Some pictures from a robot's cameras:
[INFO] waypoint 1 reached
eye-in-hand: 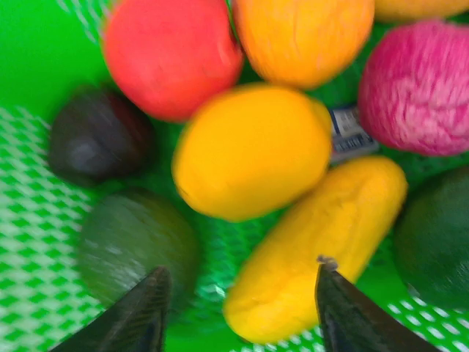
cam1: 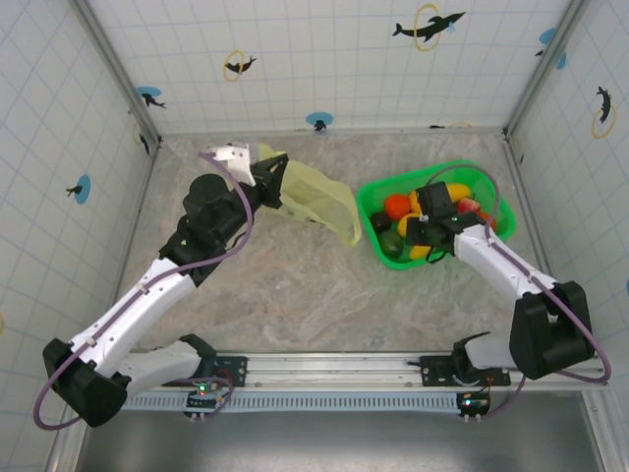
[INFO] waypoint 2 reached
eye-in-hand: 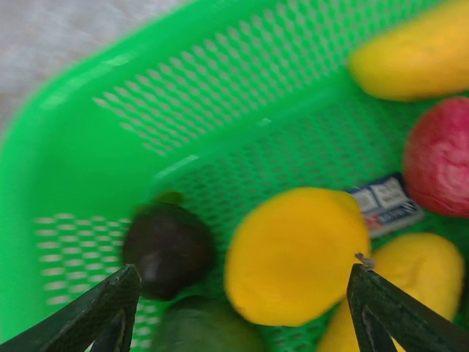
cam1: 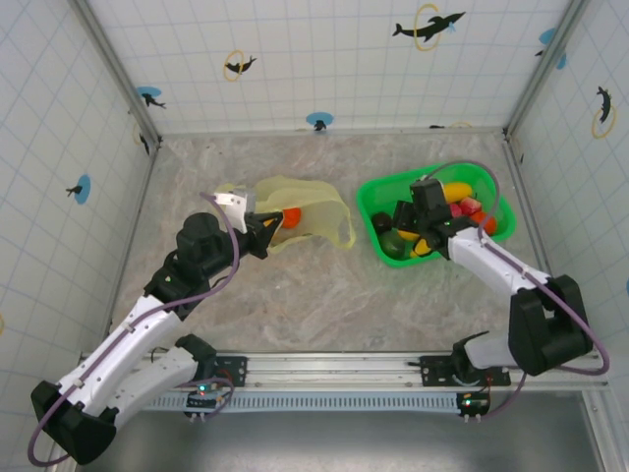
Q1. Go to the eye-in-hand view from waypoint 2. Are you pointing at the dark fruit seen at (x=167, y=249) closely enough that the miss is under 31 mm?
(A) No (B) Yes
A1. A

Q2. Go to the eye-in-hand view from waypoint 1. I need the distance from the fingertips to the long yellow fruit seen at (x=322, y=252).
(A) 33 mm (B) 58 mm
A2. B

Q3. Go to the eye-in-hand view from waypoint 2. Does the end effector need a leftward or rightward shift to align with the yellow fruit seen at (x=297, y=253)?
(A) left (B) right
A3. B

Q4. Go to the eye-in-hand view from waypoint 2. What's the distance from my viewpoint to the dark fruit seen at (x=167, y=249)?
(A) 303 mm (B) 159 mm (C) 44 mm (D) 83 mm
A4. B

